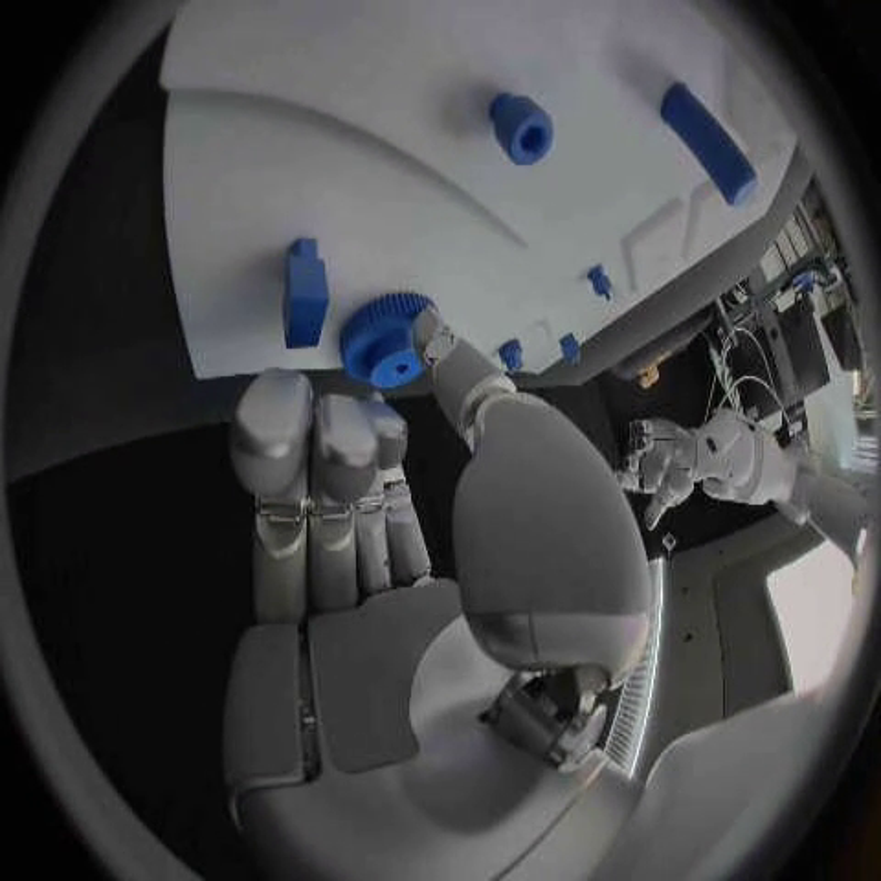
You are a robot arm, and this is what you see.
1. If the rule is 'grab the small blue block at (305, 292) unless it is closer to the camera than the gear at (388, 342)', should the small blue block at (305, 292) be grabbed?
No
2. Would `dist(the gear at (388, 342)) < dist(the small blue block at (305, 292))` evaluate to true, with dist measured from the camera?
No
